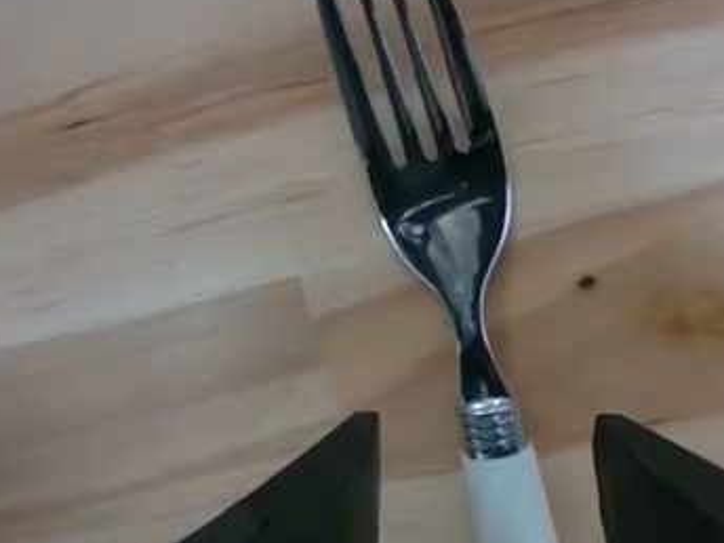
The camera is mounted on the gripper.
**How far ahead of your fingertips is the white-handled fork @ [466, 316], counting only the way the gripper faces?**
1.7 cm or so.

